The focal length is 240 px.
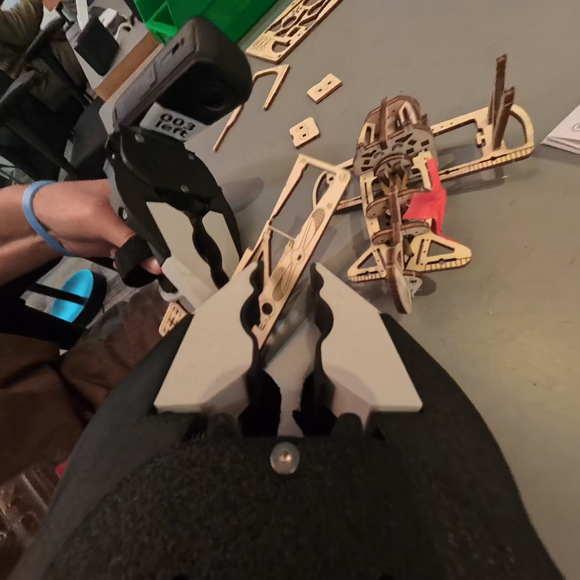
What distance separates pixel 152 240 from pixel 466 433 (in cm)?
17.0

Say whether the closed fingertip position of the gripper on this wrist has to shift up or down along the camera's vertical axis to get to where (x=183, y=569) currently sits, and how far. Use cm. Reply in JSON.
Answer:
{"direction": "down", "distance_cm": 5.8}

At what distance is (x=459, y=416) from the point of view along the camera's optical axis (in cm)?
6.1

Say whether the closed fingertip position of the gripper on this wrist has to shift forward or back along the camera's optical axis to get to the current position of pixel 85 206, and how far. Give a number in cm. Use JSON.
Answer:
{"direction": "forward", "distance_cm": 2.4}

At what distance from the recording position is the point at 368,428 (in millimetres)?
65

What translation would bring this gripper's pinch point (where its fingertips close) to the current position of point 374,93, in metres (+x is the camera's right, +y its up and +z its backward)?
(0.077, 0.162, -0.067)

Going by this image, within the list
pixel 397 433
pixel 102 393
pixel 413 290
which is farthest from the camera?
pixel 102 393

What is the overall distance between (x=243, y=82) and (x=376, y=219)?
0.381 ft

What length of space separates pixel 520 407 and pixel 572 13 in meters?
0.267

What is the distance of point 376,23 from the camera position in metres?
0.253

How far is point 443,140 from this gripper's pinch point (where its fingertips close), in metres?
0.145

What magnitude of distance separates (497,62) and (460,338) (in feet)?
0.427

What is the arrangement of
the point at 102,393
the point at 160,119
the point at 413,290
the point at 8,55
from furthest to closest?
the point at 8,55 → the point at 102,393 → the point at 160,119 → the point at 413,290

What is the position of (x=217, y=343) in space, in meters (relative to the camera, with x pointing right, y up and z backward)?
(-0.024, -0.018, -0.081)

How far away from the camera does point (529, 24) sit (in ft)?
0.588

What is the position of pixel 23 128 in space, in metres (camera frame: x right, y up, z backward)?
(-0.837, 0.507, -0.764)

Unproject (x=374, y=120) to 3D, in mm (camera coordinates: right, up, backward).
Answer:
(52, 105, -150)

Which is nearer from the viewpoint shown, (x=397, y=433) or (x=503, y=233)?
(x=397, y=433)

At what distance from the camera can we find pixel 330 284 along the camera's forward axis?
0.112 metres

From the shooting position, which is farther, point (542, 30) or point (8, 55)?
point (8, 55)

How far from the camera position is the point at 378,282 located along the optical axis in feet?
0.518

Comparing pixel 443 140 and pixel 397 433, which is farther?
pixel 443 140

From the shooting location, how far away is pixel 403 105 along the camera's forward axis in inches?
5.57

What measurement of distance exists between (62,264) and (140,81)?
7.613ft

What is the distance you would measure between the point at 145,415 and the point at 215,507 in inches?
1.18

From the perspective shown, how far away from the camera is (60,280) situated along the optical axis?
1748 millimetres

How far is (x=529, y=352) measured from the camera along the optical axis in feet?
0.382
